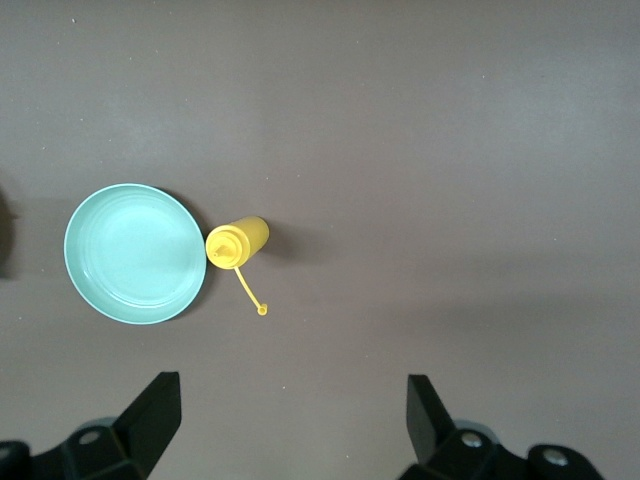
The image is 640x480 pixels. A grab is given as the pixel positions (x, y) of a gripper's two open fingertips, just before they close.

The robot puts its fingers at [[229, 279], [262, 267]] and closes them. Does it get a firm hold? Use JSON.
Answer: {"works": true}

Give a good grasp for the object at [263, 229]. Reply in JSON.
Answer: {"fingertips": [[198, 250], [270, 251]]}

